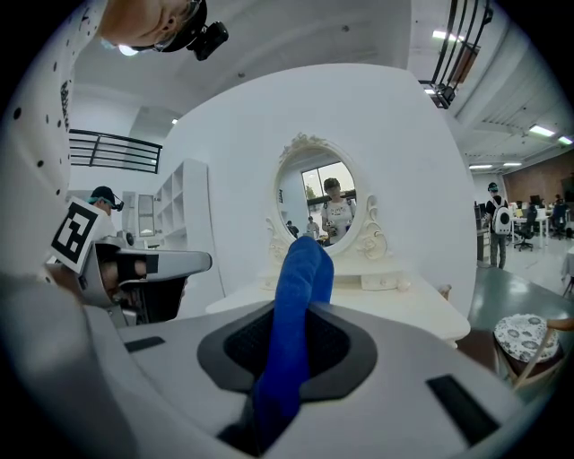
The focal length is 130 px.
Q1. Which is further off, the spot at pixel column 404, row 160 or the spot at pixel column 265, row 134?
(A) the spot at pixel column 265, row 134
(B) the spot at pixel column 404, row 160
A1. A

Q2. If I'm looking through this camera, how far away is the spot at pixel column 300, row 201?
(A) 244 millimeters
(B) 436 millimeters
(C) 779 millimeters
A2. C

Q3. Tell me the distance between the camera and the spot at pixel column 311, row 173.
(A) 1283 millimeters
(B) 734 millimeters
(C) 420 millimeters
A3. B

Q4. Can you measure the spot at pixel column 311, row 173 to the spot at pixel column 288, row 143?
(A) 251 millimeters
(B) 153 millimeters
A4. A

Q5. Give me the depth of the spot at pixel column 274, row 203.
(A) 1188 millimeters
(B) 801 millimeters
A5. B

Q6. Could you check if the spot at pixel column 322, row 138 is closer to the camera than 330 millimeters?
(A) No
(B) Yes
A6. A

